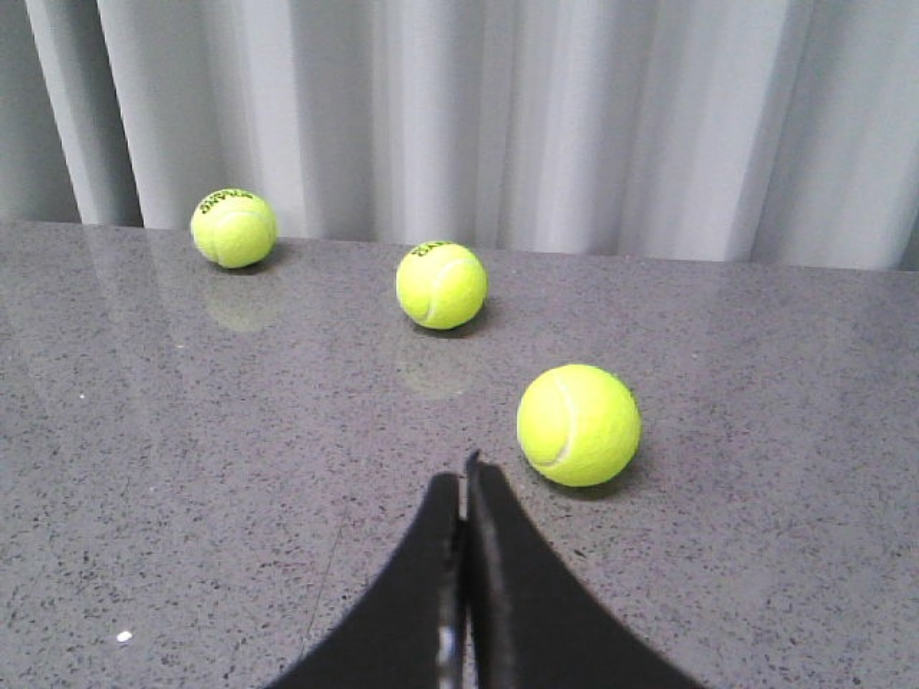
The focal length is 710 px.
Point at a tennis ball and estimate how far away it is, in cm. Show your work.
Location: (579, 419)
Edges: (517, 424), (641, 424)
Apparent span = 641 − 517 = 124 px
Actual span ≈ 6.6 cm
Depth = focal length × actual span ÷ apparent span = 710 × 6.6 ÷ 124 = 37.8 cm
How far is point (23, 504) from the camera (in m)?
0.376
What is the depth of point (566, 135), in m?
0.623
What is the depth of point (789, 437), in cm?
44.2
